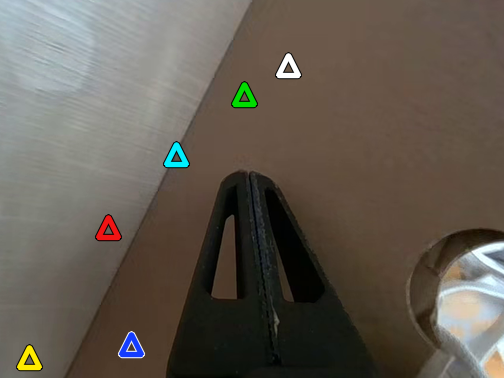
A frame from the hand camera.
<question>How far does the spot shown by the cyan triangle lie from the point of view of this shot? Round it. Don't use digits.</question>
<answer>Eighteen centimetres.</answer>
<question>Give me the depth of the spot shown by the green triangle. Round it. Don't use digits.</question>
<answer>Seventeen centimetres.</answer>
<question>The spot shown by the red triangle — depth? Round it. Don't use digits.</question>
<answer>Sixteen centimetres.</answer>
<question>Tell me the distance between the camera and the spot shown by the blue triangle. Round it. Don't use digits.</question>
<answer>Sixteen centimetres.</answer>
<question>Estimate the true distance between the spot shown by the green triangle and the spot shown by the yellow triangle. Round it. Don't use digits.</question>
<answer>Fifteen centimetres.</answer>
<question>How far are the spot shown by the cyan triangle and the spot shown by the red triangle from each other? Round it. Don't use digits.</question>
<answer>Five centimetres.</answer>
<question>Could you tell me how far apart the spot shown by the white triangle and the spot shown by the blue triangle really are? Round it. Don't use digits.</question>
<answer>Fourteen centimetres.</answer>
